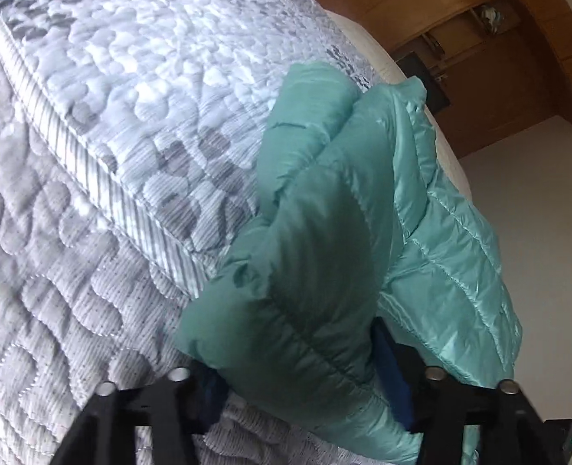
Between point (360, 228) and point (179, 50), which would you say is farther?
point (179, 50)

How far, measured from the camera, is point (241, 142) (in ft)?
0.551

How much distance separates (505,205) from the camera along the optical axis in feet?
4.795

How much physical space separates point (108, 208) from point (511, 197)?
2.227 meters

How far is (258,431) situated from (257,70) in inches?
10.70

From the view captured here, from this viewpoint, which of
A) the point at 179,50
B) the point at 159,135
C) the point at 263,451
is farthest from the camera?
the point at 179,50

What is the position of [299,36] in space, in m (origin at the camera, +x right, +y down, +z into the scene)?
(0.013, -0.297, 0.323)

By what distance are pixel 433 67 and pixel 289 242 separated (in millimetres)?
2692

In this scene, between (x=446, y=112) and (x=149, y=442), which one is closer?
(x=149, y=442)

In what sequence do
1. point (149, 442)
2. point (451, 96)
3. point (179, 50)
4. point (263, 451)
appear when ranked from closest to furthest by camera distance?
1. point (149, 442)
2. point (263, 451)
3. point (179, 50)
4. point (451, 96)

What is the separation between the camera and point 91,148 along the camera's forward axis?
0.102m

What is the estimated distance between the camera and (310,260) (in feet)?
0.309

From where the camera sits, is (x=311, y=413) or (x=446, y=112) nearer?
(x=311, y=413)

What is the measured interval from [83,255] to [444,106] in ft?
6.172

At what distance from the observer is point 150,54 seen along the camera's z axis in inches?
5.60

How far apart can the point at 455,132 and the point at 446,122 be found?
0.148 meters

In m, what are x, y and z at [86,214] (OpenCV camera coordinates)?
(-0.089, -0.010, 0.094)

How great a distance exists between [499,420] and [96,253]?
15.3cm

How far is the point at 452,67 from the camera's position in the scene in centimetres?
183.9

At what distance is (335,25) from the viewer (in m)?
0.507

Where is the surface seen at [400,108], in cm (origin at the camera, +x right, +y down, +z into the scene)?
(7.5, -8.5, 15.3)

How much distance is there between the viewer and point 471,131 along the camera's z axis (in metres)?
2.160

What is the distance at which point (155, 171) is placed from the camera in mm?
122
